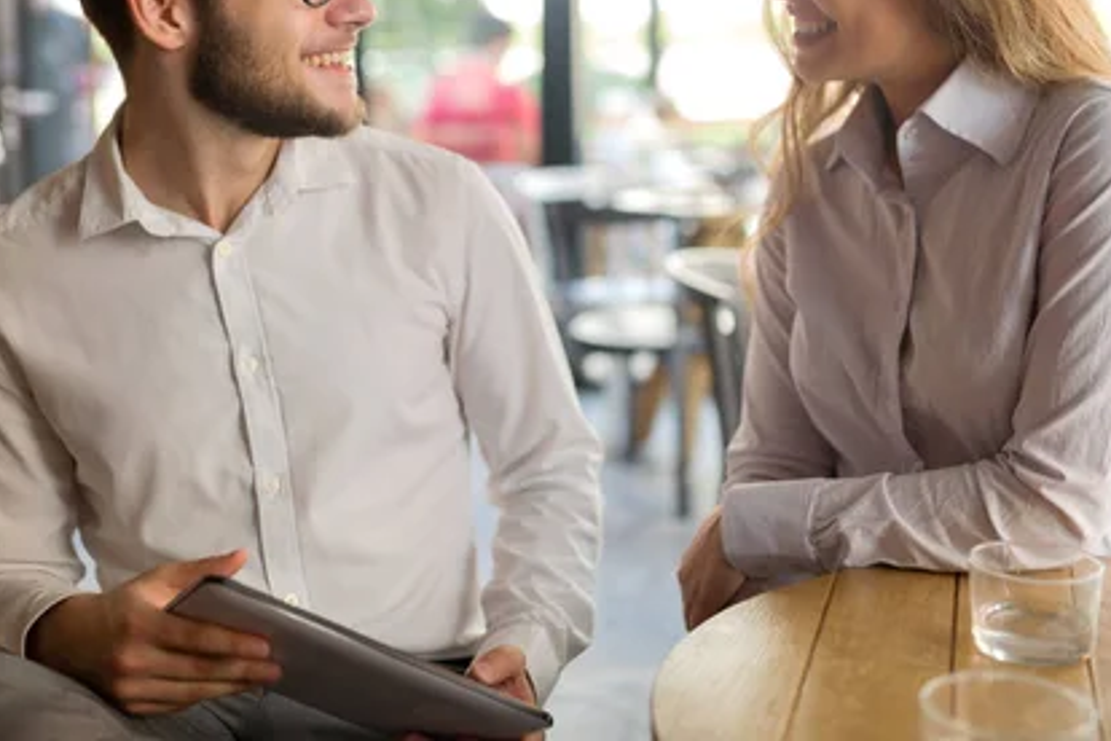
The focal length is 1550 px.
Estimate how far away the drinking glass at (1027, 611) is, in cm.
122.6
